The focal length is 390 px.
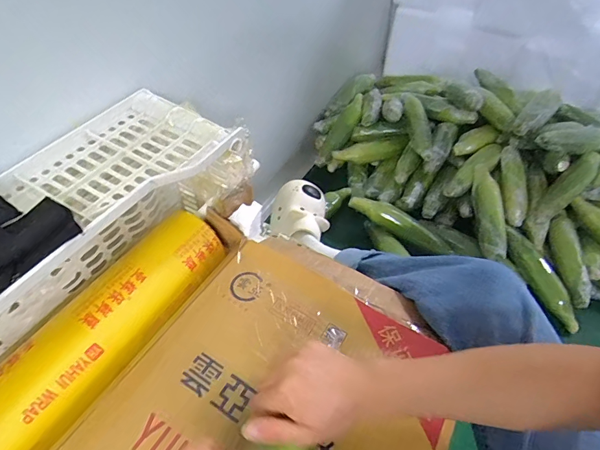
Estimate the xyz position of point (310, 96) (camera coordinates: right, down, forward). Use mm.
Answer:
(52, -618, 1871)

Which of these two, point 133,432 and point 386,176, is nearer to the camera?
point 133,432

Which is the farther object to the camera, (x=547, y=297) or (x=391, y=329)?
(x=547, y=297)

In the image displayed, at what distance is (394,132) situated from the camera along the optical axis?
3.608 feet

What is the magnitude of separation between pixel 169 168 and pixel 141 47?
1.395 metres

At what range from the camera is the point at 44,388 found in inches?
16.53

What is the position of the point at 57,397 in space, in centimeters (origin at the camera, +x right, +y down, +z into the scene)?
(-26.5, 18.8, 42.3)

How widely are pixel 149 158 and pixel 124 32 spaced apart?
136.2cm

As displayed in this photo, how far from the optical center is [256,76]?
1.772 meters

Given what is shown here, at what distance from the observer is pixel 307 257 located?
56.9 cm

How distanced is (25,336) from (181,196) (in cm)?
28.8

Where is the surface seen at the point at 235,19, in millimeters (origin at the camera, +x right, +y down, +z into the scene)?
(-251, -802, 1512)

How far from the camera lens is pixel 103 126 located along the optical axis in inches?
19.42

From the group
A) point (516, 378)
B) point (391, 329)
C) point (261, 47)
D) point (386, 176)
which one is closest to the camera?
point (516, 378)

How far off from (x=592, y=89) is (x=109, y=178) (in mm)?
1379

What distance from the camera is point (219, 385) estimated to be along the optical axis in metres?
0.427

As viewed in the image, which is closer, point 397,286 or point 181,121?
point 181,121

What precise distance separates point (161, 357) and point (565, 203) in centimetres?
88.1

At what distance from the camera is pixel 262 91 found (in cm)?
184.8

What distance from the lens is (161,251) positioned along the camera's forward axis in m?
0.528

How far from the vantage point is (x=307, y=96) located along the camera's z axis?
6.129ft

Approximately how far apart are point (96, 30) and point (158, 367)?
1.499 metres

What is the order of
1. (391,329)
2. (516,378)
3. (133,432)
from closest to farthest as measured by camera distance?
1. (516,378)
2. (133,432)
3. (391,329)
